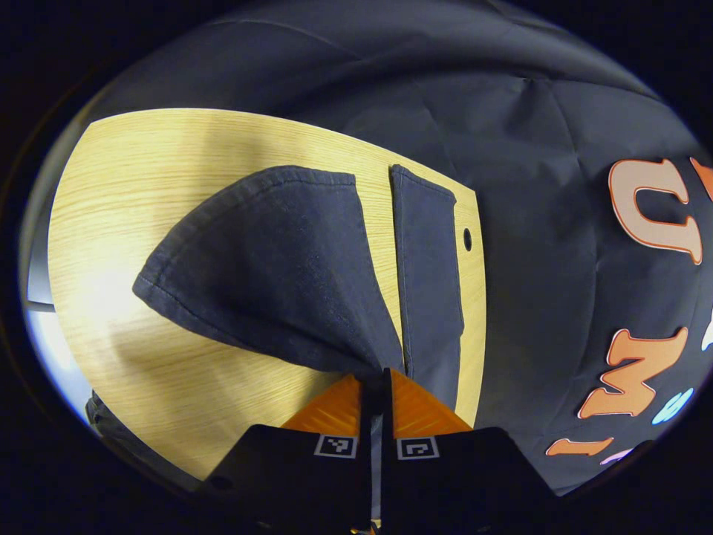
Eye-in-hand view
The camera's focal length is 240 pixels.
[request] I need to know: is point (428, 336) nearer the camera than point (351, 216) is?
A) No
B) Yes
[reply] A
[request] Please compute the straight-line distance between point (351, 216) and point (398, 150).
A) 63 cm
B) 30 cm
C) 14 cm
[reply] A
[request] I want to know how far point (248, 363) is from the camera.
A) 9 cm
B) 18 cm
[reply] B
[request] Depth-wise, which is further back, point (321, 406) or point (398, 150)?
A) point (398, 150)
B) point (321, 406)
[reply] A
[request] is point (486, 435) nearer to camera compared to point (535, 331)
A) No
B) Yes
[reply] B
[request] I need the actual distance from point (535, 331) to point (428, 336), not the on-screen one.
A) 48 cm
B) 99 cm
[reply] A
